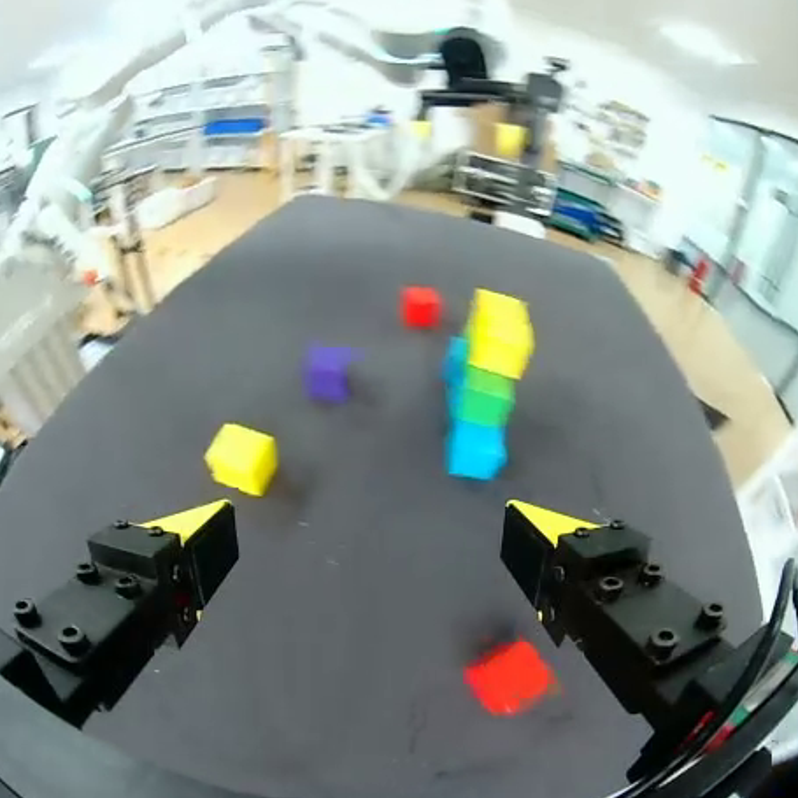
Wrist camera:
Query: quick one: in the image, would the red cube at (420, 302) go down or up to get to the yellow cube at (241, 458)?
Result: down
Query: So the gripper opens to 5.2 centimeters. Is the green cube at (486, 397) too wide for it? Return a boolean.
Result: false
Query: Against the green cube at (486, 397), is the purple cube at (327, 362) positioned right or left in this shot?
Result: left
Query: The green cube at (486, 397) is the target. Does the red cube at (420, 302) need to go farther from the camera or closer to it to reach it? Answer with one word.
Result: closer
Query: Left or right: which way does the green cube at (486, 397) travel to reach the yellow cube at (241, 458) in this shot?
Result: left
Query: Would carrying the red cube at (420, 302) to the yellow cube at (241, 458) move it farther from the camera or closer to the camera?
Result: closer
Query: Is the red cube at (420, 302) to the right of the yellow cube at (241, 458) or to the left of it, in the image?
Result: right
